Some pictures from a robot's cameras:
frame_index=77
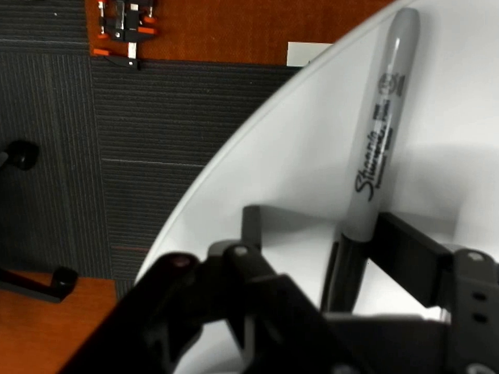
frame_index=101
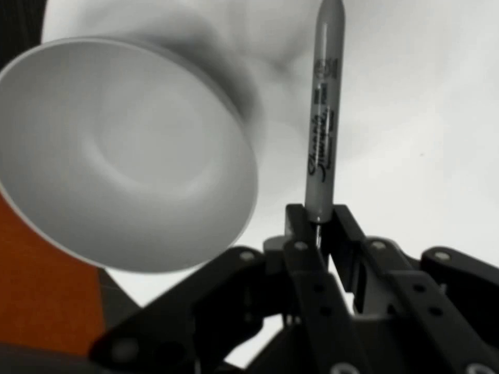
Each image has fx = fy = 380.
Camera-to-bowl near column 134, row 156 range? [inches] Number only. 11.9
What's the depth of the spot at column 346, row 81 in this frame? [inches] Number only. 10.6
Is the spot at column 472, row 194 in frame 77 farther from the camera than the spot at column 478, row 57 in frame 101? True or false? False.
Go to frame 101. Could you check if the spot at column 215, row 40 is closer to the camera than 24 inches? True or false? True.
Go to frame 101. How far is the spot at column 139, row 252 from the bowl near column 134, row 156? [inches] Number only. 3.0
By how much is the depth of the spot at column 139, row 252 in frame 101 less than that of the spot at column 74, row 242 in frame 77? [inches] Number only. 29.7
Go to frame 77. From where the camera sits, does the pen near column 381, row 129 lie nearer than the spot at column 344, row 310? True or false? True.
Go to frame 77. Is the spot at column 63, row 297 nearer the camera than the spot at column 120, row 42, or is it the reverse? spot at column 120, row 42
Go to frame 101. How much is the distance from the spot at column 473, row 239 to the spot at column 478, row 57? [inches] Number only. 6.4
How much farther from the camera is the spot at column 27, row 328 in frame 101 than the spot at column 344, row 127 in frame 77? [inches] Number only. 61.9
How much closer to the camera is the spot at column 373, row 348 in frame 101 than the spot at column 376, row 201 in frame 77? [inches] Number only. 2.9
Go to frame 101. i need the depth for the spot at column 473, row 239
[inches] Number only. 13.2
